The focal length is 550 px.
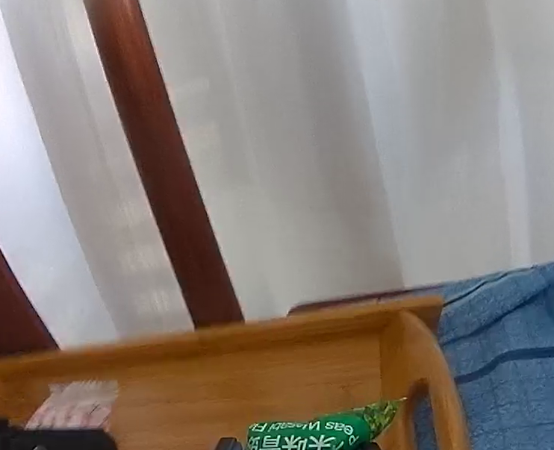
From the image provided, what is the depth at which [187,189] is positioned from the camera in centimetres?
34.1

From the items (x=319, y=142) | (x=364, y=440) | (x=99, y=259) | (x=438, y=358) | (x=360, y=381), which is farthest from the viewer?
(x=99, y=259)

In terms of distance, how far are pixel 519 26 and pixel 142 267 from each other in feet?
1.15

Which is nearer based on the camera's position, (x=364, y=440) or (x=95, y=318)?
(x=364, y=440)

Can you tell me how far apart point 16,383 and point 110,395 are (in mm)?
101

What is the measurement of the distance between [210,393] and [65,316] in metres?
0.17

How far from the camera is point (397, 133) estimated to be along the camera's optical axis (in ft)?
1.28

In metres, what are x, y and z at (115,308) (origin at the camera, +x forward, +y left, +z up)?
(0.435, 0.131, -0.065)

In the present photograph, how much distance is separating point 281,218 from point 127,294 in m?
0.14

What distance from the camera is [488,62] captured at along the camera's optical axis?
431mm

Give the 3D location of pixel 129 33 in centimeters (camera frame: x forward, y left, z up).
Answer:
(30.3, 8.4, 11.3)

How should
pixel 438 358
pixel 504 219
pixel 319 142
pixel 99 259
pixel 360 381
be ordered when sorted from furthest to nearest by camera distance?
pixel 504 219
pixel 99 259
pixel 319 142
pixel 360 381
pixel 438 358

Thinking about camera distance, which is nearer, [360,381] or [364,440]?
[364,440]

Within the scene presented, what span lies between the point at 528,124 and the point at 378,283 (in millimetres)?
188

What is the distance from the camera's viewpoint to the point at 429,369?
0.25 m

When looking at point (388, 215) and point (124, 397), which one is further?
point (388, 215)

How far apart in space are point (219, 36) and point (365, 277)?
0.20 metres

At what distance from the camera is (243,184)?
400 millimetres

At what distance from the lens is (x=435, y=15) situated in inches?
16.24

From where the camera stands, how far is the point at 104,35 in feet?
1.00

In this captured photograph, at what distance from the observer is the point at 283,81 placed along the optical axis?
1.199 ft

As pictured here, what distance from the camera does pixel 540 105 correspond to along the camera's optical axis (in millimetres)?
409

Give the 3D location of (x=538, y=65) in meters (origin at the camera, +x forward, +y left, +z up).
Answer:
(0.394, -0.202, 0.132)
